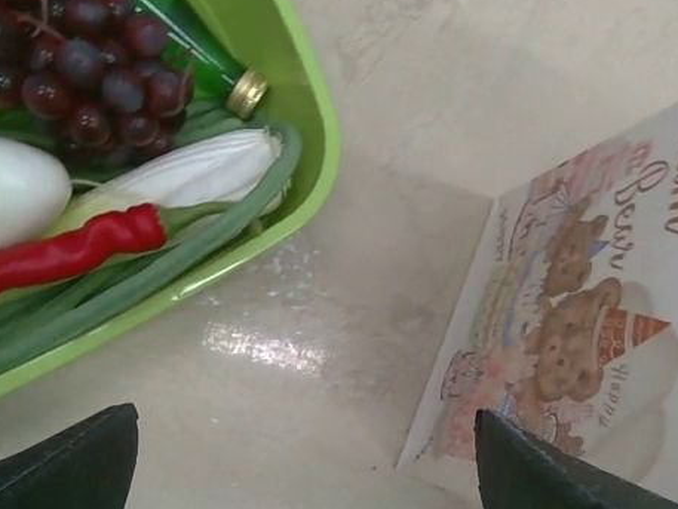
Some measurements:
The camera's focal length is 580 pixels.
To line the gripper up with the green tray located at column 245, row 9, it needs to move 1.6 inches left.
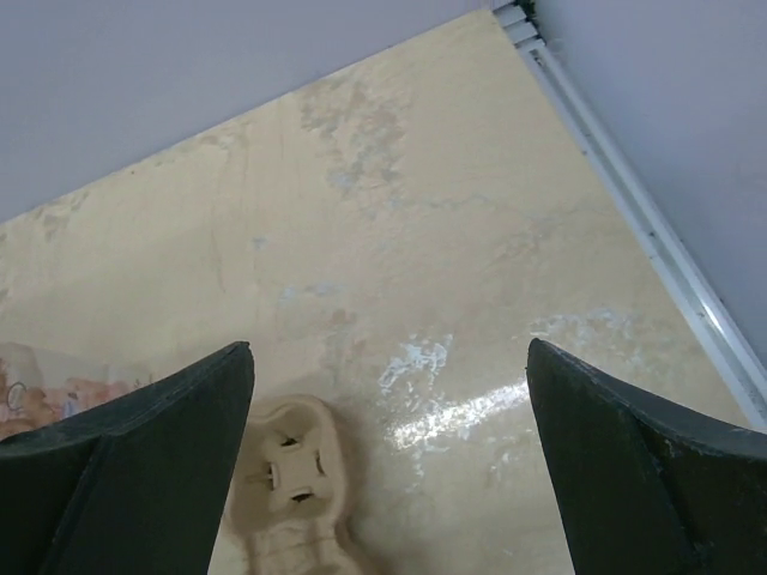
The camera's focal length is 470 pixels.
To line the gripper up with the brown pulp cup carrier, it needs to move 3.2 inches left.
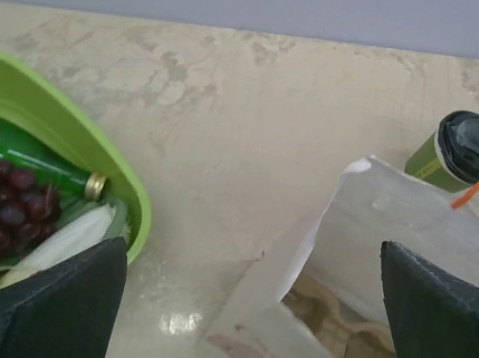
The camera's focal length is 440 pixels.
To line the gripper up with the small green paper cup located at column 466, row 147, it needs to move 8.8 inches right.
